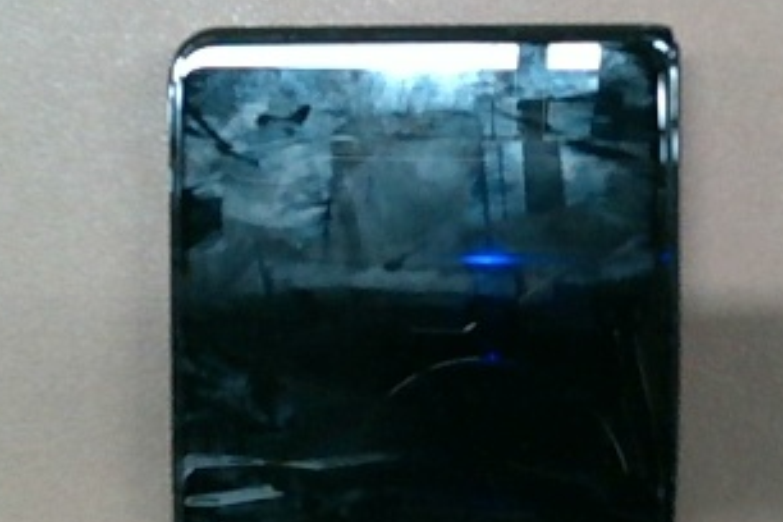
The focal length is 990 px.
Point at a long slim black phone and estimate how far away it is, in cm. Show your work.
Pixel: (423, 218)
Opposite edges: (175, 426), (674, 426)
Size in the image = 674 - 175 = 499 px
Real size ≈ 6.9 cm
Depth = focal length × real size / size in the image = 990 × 6.9 / 499 = 13.7 cm
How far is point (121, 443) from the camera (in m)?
0.15
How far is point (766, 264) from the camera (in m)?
0.15
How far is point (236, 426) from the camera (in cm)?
13.7
